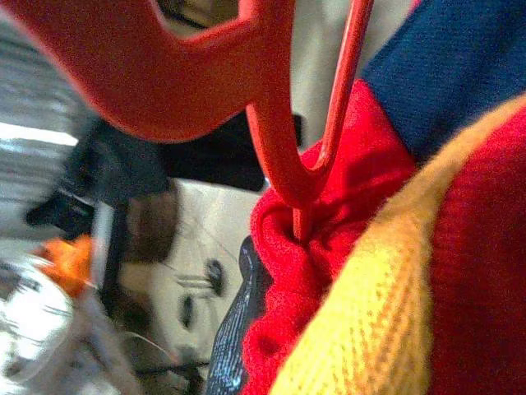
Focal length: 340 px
The estimated depth of pixel (x=274, y=174) from the camera is 0.061 m.
Pixel (x=374, y=129) lies at roughly 0.096 m from the camera.
Seen from the camera, of pixel (x=105, y=96) and pixel (x=53, y=287) the further one is pixel (x=53, y=287).
